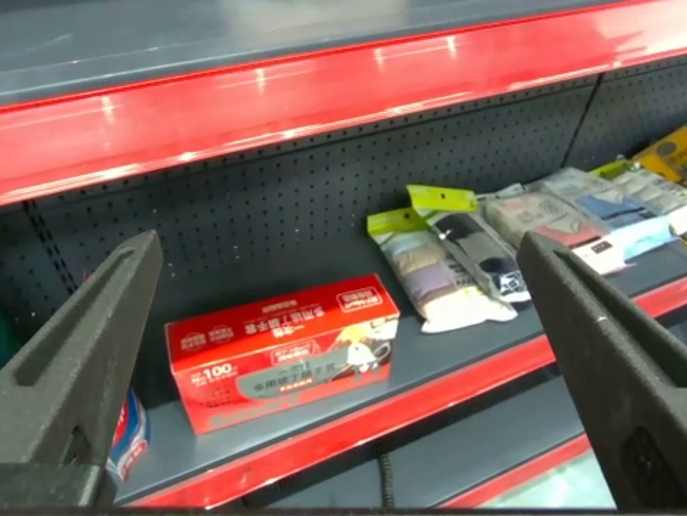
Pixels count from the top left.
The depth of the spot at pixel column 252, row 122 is 9.3 in.
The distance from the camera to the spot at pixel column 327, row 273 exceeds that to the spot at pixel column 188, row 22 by 18.3 in.
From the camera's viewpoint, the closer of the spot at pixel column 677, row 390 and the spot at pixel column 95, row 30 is the spot at pixel column 677, row 390.
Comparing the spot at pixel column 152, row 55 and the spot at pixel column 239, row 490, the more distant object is the spot at pixel column 239, row 490.
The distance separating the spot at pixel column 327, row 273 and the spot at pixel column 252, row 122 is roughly 19.6 in.
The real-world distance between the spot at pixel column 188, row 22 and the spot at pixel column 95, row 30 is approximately 2.0 in.
